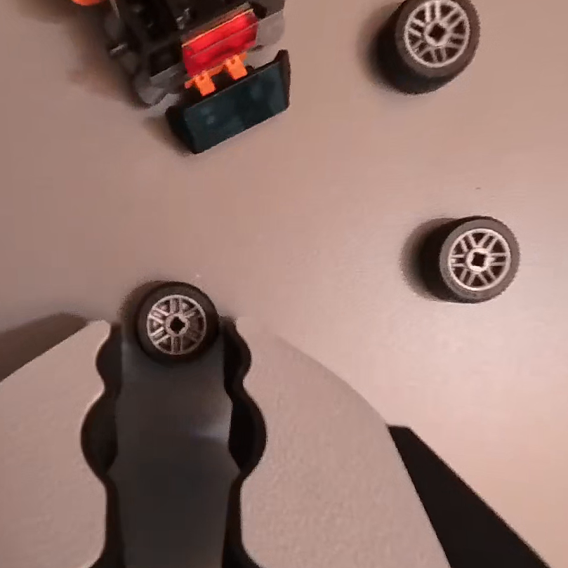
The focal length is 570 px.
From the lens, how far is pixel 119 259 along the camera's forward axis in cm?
14.2

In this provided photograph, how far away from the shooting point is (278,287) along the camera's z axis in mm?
150

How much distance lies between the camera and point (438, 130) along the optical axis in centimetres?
15.8

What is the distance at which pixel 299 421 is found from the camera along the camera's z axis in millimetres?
95

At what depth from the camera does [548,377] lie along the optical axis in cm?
16.4

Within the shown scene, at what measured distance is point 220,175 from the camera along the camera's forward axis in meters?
0.148

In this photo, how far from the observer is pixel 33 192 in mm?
138

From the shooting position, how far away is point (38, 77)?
139 mm

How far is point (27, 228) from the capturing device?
13.8 centimetres
